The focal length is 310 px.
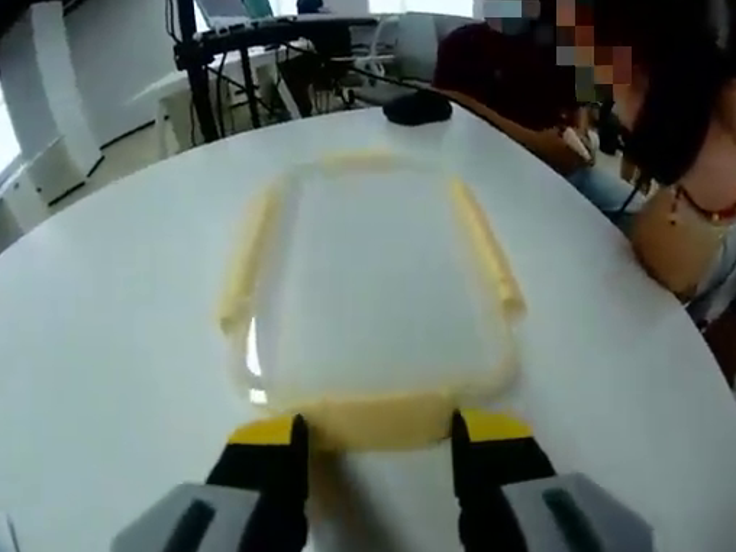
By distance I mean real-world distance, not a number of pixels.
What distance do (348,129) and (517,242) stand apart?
0.24 metres

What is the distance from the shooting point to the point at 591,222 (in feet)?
0.68

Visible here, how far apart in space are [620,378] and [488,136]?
11.52 inches

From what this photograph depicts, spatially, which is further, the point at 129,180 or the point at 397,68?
the point at 397,68

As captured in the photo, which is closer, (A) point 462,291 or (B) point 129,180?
(A) point 462,291

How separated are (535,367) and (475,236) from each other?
0.10 metres

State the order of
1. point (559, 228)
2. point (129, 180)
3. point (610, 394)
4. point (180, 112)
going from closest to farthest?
point (610, 394), point (559, 228), point (129, 180), point (180, 112)

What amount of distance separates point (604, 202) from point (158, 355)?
3.230 feet

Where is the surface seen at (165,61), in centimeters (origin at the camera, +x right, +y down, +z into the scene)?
(-253.1, -264.1, 244.0)

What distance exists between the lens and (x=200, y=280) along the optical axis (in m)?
0.18

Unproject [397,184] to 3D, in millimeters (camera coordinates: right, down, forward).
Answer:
(24, -75, 242)

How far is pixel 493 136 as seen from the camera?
0.31m

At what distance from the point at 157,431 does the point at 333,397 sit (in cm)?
9.9

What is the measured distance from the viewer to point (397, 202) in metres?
0.23

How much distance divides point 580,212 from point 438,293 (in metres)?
0.17

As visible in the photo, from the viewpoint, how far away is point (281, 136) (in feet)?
1.08

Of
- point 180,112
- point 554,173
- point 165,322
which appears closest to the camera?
point 165,322

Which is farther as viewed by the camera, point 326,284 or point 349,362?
point 326,284

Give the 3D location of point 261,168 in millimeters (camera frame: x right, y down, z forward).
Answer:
(-106, -105, 276)

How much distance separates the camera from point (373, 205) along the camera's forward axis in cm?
22.4

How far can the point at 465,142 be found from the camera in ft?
0.98

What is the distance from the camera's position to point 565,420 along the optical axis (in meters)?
0.11

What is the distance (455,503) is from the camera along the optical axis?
0.10 m
